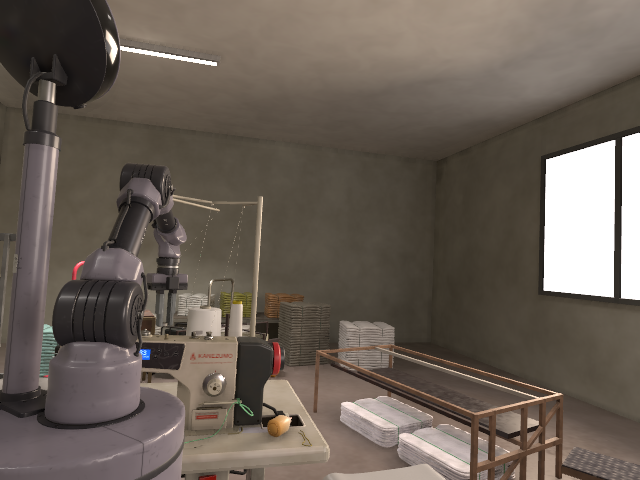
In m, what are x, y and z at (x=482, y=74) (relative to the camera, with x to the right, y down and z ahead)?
(1.490, -1.518, 3.732)

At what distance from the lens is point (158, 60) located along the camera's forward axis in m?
3.78

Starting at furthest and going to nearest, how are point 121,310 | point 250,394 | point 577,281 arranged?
1. point 577,281
2. point 250,394
3. point 121,310

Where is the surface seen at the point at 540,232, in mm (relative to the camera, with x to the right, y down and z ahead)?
(2446, -83, 4514)

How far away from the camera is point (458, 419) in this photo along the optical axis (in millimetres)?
2264

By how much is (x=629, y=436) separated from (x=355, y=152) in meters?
4.76

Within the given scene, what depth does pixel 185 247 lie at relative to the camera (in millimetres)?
5712

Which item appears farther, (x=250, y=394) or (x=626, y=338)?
(x=626, y=338)

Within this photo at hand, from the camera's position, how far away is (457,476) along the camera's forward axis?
2.19m

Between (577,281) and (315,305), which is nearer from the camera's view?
(577,281)

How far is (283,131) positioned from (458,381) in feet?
12.64

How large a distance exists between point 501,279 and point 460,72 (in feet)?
8.74

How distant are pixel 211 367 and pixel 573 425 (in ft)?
11.20

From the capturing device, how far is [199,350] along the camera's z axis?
1.05 metres

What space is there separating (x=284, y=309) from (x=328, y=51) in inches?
112.20

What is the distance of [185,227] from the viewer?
5723mm

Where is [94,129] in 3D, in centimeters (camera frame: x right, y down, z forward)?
(-303.2, -148.6, 547.1)

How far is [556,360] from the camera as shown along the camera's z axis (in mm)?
4250

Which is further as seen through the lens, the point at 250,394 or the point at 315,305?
the point at 315,305

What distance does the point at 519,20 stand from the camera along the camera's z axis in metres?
2.91

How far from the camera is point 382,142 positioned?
5.94 m

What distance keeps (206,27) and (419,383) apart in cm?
324.5

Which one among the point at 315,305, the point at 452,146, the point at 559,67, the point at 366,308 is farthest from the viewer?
the point at 366,308
